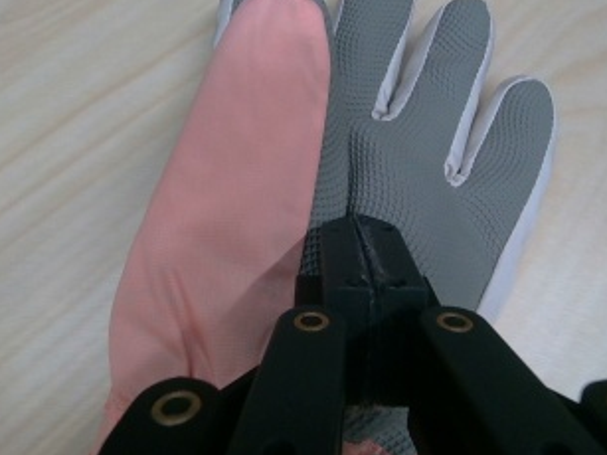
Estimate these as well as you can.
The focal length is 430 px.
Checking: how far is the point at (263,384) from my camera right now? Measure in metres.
0.059 metres
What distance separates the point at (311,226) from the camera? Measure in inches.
4.6 inches
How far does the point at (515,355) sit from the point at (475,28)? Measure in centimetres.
13.6 centimetres
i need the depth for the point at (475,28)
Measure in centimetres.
15.7 centimetres
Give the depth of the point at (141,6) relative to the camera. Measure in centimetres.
16.9 centimetres
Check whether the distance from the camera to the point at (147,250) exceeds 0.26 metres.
No
